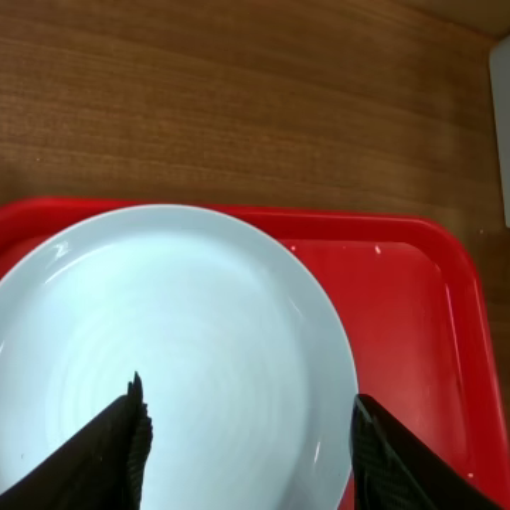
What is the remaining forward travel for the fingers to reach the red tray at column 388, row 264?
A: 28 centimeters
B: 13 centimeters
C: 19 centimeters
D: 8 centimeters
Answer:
C
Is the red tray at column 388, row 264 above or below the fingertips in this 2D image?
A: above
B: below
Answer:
A
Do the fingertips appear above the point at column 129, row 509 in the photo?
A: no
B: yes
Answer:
B
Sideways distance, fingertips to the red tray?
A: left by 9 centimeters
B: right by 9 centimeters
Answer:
B
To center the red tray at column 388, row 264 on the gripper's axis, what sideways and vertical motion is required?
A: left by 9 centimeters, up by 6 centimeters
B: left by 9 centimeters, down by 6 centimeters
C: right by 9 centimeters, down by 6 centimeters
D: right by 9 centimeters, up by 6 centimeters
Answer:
C
